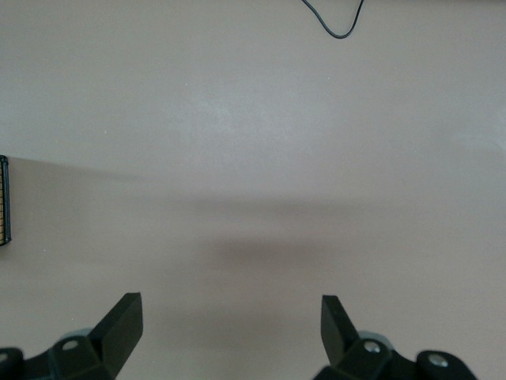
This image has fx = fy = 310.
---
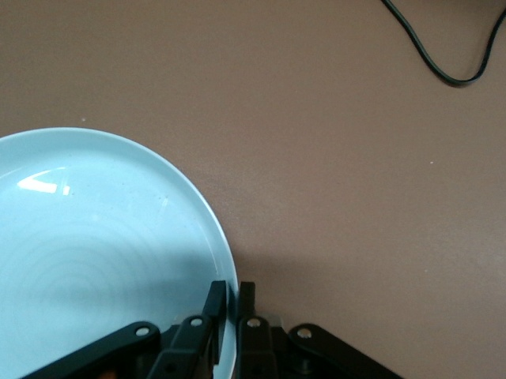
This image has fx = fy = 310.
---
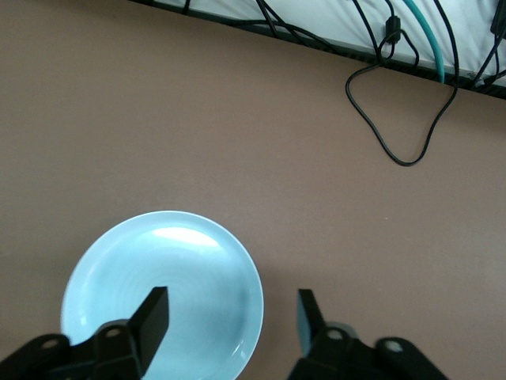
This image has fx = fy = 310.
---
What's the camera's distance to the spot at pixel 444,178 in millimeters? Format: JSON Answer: {"answer_mm": 365}
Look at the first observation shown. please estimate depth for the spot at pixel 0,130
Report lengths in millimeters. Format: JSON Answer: {"answer_mm": 530}
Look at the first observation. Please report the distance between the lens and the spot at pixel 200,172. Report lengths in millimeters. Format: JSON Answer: {"answer_mm": 539}
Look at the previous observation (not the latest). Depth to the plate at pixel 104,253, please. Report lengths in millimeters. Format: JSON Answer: {"answer_mm": 173}
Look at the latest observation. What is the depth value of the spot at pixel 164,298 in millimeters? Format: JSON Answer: {"answer_mm": 153}
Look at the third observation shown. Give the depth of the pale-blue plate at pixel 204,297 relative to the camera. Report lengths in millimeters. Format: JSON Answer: {"answer_mm": 309}
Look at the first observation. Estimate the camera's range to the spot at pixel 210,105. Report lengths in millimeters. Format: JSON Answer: {"answer_mm": 525}
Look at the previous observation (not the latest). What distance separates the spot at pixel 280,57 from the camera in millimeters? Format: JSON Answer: {"answer_mm": 219}
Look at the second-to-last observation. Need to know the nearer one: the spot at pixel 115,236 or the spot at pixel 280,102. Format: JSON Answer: {"answer": "spot at pixel 115,236"}
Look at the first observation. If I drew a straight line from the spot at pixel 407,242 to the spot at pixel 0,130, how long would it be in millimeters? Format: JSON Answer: {"answer_mm": 752}
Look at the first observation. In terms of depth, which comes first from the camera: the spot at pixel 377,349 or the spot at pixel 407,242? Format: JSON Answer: {"answer": "spot at pixel 377,349"}
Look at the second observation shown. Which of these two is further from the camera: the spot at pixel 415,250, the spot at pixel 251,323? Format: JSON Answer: {"answer": "spot at pixel 415,250"}
